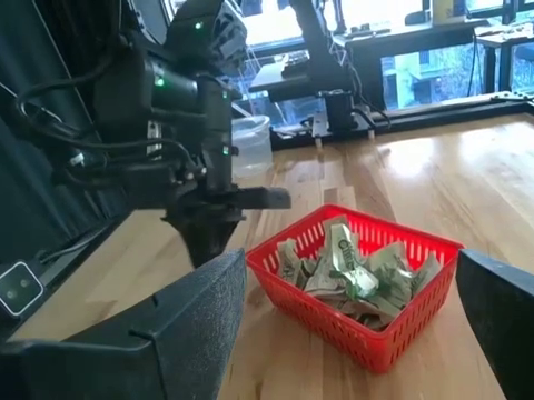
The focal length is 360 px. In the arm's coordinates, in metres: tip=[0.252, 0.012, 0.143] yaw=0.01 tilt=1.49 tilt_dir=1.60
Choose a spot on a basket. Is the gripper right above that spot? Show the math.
Basket: pixel (327, 322)
Where the gripper would land: below the image
Offset right in the image ≈ -0.029 m
Offset up in the image ≈ 0.108 m
Image right, in the arm's axes = (cos(yaw), sin(yaw)) = (cos(0.01), sin(0.01)) = (1.000, 0.010)
Image up, in the arm's axes = (-sin(yaw), cos(yaw)) = (-0.010, 1.000)
Move = offset right × image right + offset up × image up = -0.029 × (1.000, 0.010) + 0.108 × (-0.010, 1.000) = (-0.030, 0.108) m
Target = tip + move = (0.252, 0.012) + (-0.030, 0.108) = (0.222, 0.120) m
Distance to move = √((-0.030)² + 0.108²) = 0.112 m
Lined up (within 0.02 m)? 0.112 ≥ 0.02, so no
